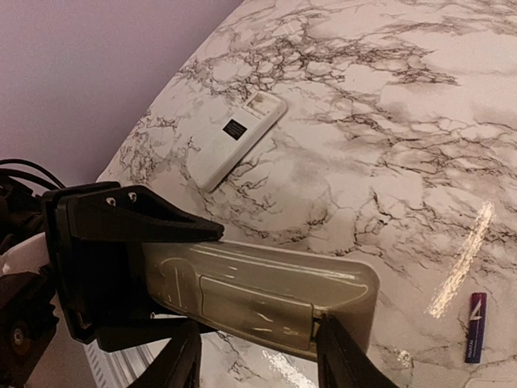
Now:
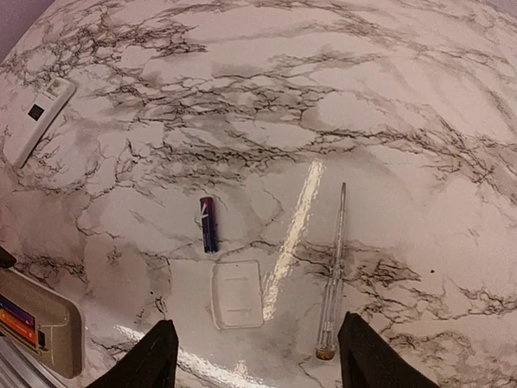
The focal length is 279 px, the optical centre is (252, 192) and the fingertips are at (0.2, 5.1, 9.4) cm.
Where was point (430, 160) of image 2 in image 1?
out of view
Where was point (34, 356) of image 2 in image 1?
out of view
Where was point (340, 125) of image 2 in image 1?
out of view
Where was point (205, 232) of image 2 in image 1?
[472, 338]
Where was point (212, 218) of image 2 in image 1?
[483, 321]
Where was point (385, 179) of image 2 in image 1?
out of view
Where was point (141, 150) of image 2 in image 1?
[393, 208]
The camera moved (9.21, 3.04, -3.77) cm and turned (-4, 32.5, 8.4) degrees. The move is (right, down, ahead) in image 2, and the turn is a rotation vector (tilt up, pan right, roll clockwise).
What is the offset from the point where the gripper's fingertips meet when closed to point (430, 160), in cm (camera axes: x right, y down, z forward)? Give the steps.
Same point in image 1: out of view, so can't triangulate
Estimated depth ≈ 21.1 cm
Right of the camera ≈ 15.8 cm
Down from the camera ≈ -2.8 cm
Offset = (right, down, depth) − fingertips = (15.8, -2.8, 21.1) − (0.2, 5.1, 9.4) = (15.6, -7.9, 11.7) cm
Is that point where the fingertips would close? no
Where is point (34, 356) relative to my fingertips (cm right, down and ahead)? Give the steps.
Same point in image 1: out of view, so can't triangulate
Estimated depth ≈ 10.7 cm
Right of the camera ≈ -12.6 cm
Down from the camera ≈ 9.5 cm
Offset = (right, down, depth) − fingertips = (-12.6, 9.5, 10.7) − (0.2, 5.1, 9.4) = (-12.8, 4.4, 1.3) cm
Is that point where the fingertips would close? no
